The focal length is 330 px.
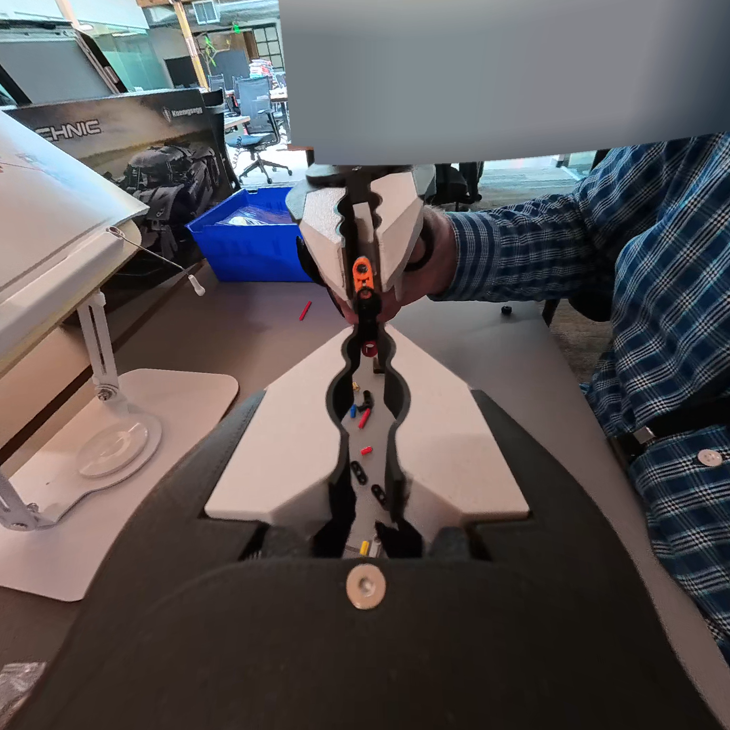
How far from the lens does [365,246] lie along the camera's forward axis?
0.521 ft

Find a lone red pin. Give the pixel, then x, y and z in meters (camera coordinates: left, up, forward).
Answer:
(305, 310), at (0.088, 0.083, 0.486)

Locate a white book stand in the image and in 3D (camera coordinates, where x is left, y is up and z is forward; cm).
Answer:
(119, 396), at (27.3, -3.4, 36.8)

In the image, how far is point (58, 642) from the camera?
0.720 ft

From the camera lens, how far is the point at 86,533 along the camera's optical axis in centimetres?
26.8

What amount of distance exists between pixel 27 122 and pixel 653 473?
0.74 meters

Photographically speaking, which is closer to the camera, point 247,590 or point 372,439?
point 247,590

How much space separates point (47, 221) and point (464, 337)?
1.351ft

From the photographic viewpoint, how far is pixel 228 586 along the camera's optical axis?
50 mm

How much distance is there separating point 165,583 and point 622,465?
0.33 meters

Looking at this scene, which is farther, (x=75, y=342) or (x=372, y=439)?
(x=75, y=342)

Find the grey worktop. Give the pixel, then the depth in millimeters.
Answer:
[241, 329], 469 millimeters

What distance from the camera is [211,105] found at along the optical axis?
1.92m

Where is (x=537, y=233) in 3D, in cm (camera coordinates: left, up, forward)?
(-17.8, 13.7, 33.0)

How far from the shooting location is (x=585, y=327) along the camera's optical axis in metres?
1.57

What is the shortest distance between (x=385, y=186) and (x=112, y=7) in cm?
769.4

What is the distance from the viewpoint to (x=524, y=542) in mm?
59

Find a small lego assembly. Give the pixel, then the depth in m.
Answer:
(364,298), 0.132 m

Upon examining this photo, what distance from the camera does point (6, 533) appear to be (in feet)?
0.90

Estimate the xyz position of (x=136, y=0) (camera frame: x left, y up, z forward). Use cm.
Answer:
(337.9, 544.0, 479.4)

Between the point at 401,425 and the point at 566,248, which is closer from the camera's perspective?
the point at 401,425

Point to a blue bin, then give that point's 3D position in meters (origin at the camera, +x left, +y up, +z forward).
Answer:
[249, 250], at (0.184, 0.187, 0.524)
